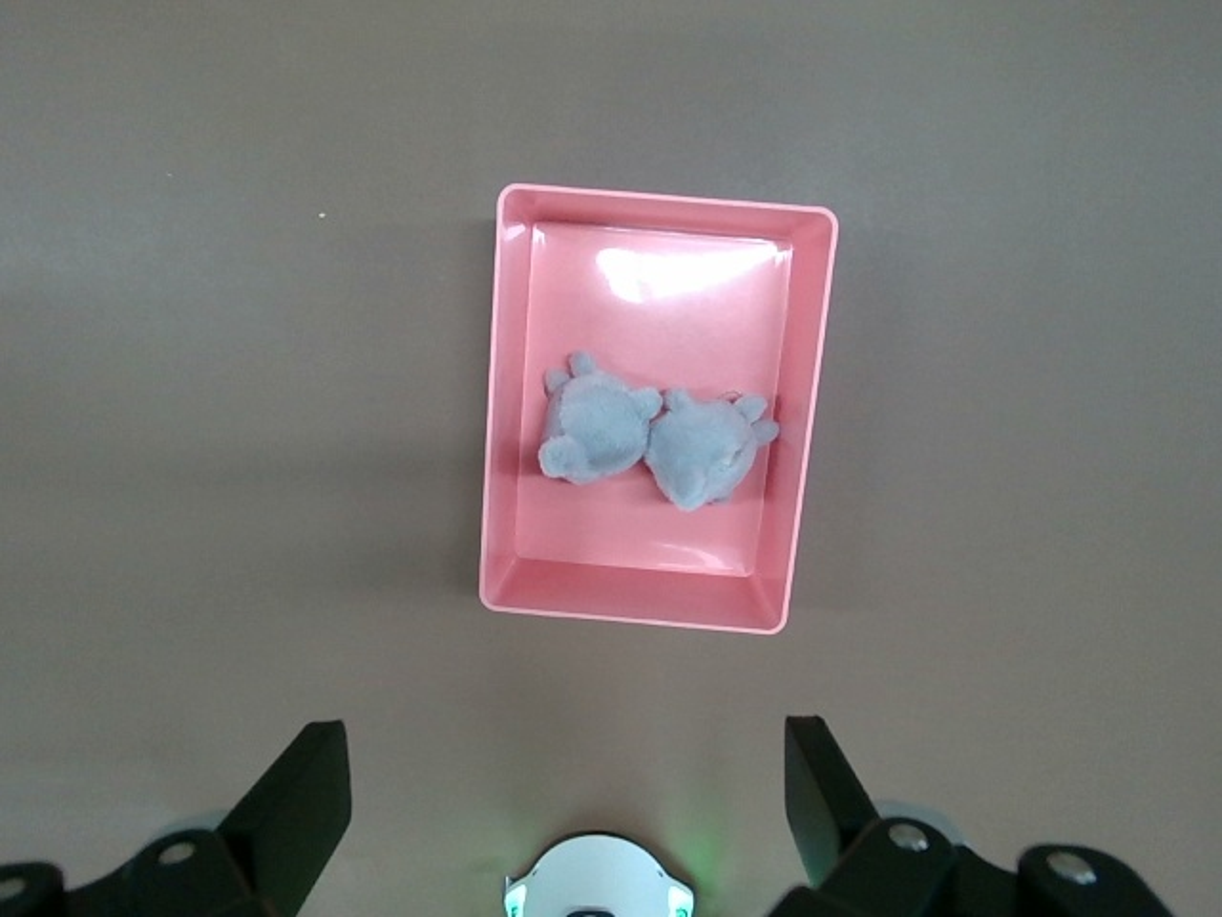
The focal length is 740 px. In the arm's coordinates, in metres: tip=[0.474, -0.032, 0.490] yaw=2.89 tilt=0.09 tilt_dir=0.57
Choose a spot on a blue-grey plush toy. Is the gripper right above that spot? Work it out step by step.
Blue-grey plush toy: at (596, 434)
Where the gripper would land: (629, 437)
Error right in the image ≈ -0.026 m
Error up in the image ≈ 0.004 m
Image right, in the arm's axes = (cos(yaw), sin(yaw)) = (cos(2.89), sin(2.89)) = (-0.969, 0.249)
Image up, in the arm's axes = (-sin(yaw), cos(yaw)) = (-0.249, -0.969)
Move = error right · image right + error up · image up = -0.026 · (-0.969, 0.249) + 0.004 · (-0.249, -0.969) = (0.024, -0.010) m
Target = tip + move = (0.474, -0.032) + (0.024, -0.010) = (0.498, -0.042) m
Distance to move = √(0.024² + (-0.010)²) = 0.026 m
Lined up (within 0.02 m)? 0.026 ≥ 0.02, so no
